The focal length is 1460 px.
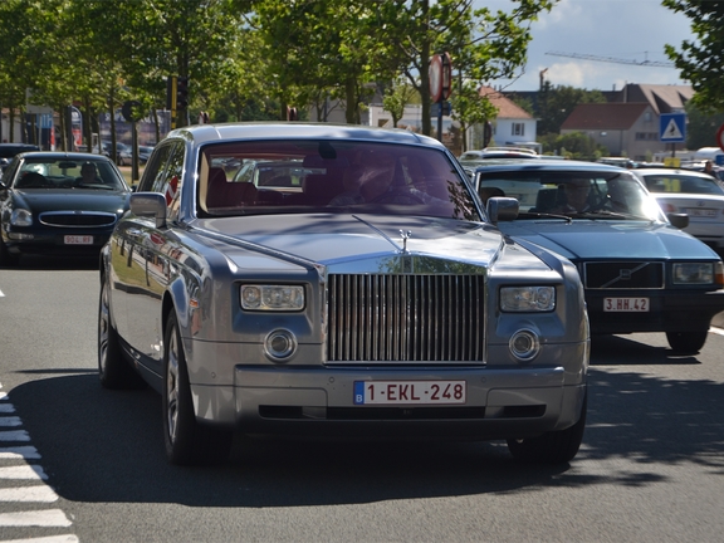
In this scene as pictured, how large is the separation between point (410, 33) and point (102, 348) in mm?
17990

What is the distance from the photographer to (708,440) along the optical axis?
26.5ft

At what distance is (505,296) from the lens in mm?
6558

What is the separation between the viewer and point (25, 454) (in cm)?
720

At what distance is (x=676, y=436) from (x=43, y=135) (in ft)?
220

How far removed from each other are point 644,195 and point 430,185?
5.53 metres

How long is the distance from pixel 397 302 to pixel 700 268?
578 cm

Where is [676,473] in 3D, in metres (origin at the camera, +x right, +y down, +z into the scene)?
(1.53, 0.98, 7.08)

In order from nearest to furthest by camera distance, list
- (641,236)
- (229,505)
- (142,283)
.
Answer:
(229,505) < (142,283) < (641,236)

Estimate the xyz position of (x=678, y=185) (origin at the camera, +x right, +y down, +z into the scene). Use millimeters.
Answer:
(5223, -1422, 24038)

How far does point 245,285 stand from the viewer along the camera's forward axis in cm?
639

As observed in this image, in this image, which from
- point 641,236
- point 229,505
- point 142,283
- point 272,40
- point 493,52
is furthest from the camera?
point 272,40

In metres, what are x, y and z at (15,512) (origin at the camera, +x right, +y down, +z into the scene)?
(-1.41, 0.98, 5.96)

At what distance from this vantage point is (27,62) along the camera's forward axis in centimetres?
6700

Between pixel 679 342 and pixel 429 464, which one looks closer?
pixel 429 464

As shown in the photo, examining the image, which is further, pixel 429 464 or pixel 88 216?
pixel 88 216

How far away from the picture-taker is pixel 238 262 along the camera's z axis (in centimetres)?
650

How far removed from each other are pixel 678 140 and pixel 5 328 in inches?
806

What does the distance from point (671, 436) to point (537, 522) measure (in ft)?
8.03

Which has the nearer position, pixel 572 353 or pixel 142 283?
pixel 572 353

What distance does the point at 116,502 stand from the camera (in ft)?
20.3

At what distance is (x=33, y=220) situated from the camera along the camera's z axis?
19613mm

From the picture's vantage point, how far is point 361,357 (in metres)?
6.42
